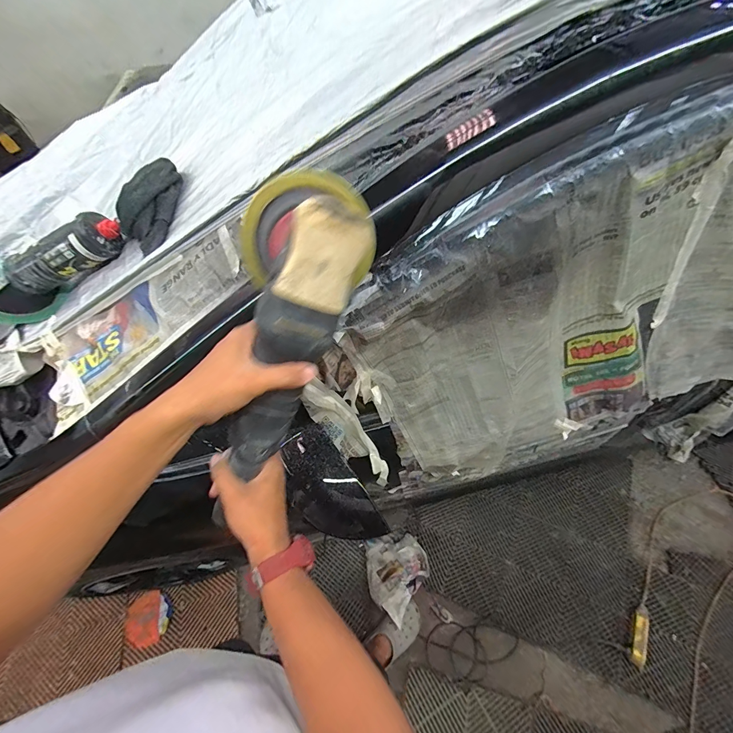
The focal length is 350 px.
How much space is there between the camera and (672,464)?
1455 mm

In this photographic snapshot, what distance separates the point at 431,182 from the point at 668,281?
17.49 inches

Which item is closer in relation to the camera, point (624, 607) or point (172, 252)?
point (172, 252)

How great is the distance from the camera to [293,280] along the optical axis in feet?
1.066

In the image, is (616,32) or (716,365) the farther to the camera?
(716,365)

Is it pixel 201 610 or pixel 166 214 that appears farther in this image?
pixel 201 610

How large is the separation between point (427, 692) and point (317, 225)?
1497 millimetres

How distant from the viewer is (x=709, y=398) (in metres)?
0.813

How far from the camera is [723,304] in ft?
1.975

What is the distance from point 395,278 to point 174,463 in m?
0.513

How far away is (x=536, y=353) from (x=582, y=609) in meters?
1.200

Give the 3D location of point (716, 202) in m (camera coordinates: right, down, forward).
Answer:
(0.485, -0.226, 0.488)

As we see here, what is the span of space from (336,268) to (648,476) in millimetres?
1779

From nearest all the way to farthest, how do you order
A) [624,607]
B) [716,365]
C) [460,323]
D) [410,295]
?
[410,295], [460,323], [716,365], [624,607]

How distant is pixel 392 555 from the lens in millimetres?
1339

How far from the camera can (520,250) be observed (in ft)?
1.549

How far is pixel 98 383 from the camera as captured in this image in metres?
0.588

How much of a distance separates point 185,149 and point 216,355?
579 mm

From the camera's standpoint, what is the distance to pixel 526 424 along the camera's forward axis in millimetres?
713

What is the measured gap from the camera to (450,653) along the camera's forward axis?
1.218 metres

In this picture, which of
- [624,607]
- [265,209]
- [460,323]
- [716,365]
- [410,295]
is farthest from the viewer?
[624,607]

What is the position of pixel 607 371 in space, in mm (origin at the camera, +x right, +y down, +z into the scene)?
(446, 10, 651)

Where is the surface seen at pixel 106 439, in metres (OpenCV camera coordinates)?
(-0.242, 0.068, 0.328)
